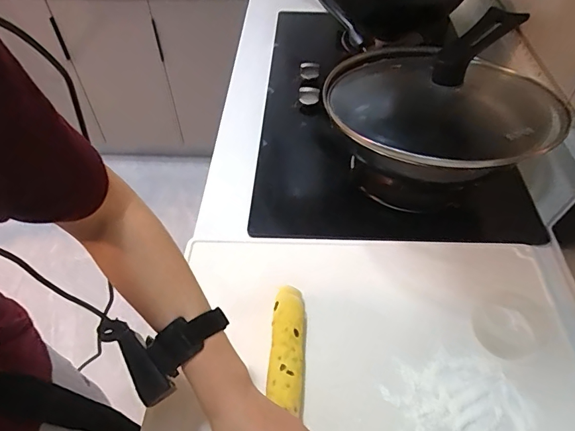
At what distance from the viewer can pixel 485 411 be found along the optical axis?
446 millimetres

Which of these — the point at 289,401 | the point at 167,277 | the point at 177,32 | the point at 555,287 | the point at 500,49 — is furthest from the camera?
the point at 177,32

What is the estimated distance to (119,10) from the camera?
4.491 ft

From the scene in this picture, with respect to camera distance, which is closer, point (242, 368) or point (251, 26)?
point (242, 368)

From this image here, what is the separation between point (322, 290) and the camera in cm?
54.3

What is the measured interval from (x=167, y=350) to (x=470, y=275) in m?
0.407

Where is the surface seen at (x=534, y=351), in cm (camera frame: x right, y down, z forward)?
(29.7, 16.5, 48.9)

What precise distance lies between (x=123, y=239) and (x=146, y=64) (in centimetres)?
127.5

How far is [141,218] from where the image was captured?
1.262ft

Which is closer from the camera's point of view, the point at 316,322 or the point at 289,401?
the point at 289,401

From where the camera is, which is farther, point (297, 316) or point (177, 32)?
point (177, 32)

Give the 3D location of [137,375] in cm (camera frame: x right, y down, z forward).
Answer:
(-13.9, 14.9, 38.6)

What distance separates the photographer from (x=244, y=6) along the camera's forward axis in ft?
4.013

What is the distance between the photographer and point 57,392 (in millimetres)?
384

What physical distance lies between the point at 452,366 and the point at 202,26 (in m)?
1.207

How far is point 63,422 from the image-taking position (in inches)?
15.82

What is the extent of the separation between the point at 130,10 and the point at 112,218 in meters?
1.223

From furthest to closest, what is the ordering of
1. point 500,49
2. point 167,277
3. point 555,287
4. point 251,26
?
point 251,26 → point 500,49 → point 555,287 → point 167,277

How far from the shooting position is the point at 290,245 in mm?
599

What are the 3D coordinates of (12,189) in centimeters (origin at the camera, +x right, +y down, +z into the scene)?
(-19.3, -1.7, 30.2)

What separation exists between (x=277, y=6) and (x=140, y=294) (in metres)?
1.036

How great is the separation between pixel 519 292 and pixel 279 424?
370 millimetres

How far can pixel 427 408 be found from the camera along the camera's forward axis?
447 mm
